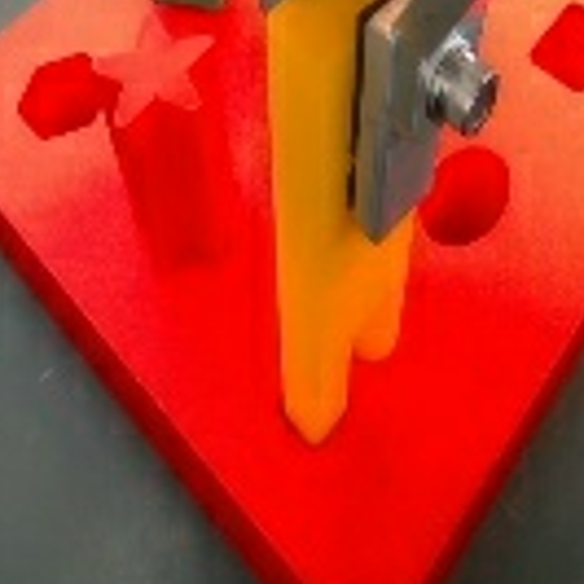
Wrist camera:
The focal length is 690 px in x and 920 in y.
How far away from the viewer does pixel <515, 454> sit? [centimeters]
22.3 centimeters.

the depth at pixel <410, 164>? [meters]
0.133 meters.

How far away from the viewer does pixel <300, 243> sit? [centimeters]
14.6 centimeters.

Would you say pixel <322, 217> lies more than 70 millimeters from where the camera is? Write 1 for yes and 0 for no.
1

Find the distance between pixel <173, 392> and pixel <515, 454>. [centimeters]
11.1 centimeters.

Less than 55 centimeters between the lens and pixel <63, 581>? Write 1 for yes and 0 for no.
1

